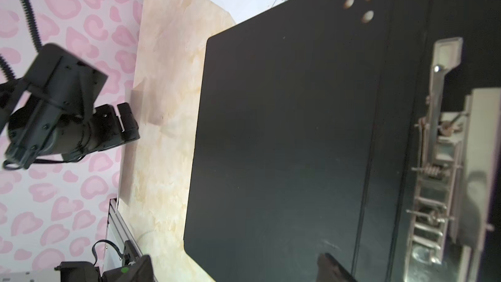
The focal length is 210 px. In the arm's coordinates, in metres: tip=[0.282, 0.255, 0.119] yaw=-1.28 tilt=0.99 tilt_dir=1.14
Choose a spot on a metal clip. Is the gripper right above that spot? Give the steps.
Metal clip: at (440, 170)
Where the gripper would land: (331, 226)
Offset right in the image ≈ 0.065 m
Offset up in the image ≈ 0.040 m
Image right, in the arm's axes = (cos(yaw), sin(yaw)) = (cos(-1.28), sin(-1.28)) = (0.287, -0.958)
Image up, in the arm's axes = (-sin(yaw), cos(yaw)) = (0.958, 0.287)
Move = offset right × image right + offset up × image up = 0.065 × (0.287, -0.958) + 0.040 × (0.958, 0.287) = (0.057, -0.051) m
Goal = tip + move = (0.282, 0.255) + (0.057, -0.051) = (0.339, 0.204) m
Distance to move = √(0.057² + (-0.051)²) = 0.076 m
Lined up (within 0.02 m)? 0.076 ≥ 0.02, so no
